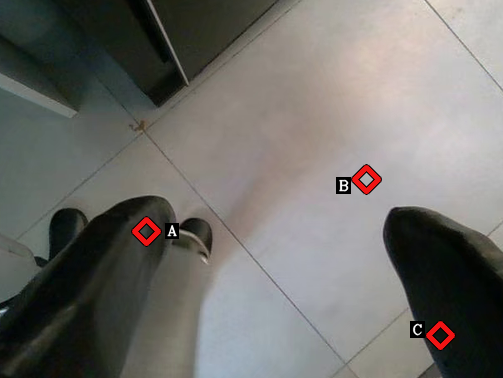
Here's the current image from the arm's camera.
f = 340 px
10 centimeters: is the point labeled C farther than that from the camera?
No.

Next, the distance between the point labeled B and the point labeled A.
~59.6 centimeters.

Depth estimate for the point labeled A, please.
~8.2 centimeters.

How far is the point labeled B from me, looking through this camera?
~62.6 centimeters.

